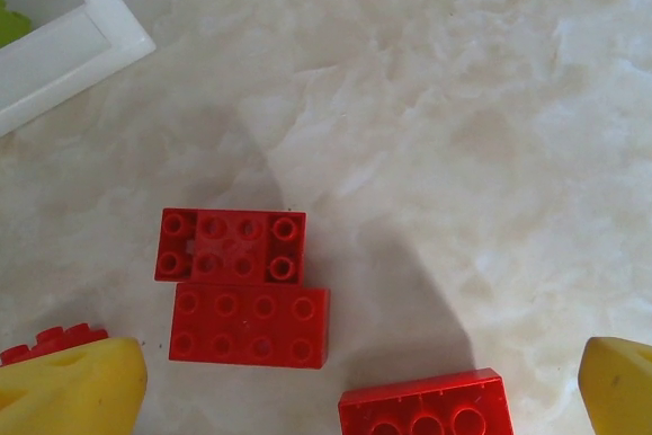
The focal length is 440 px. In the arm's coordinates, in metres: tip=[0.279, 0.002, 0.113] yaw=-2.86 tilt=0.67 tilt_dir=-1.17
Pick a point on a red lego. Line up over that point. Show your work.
Red lego: at (454, 416)
Where the gripper would land: (383, 323)
Gap right in the image ≈ 0.028 m
Gap up in the image ≈ -0.032 m
Image right, in the arm's axes = (cos(yaw), sin(yaw)) = (cos(-2.86), sin(-2.86)) = (-0.961, -0.278)
Image up, in the arm's axes = (-sin(yaw), cos(yaw)) = (0.278, -0.961)
Move = gap right × image right + gap up × image up = 0.028 × (-0.961, -0.278) + (-0.032) × (0.278, -0.961) = (-0.036, 0.023) m
Goal = tip + move = (0.279, 0.002) + (-0.036, 0.023) = (0.243, 0.025) m
Distance to move = √((-0.036)² + 0.023²) = 0.043 m
Lined up before moving (within 0.02 m)? 0.043 ≥ 0.02, so no
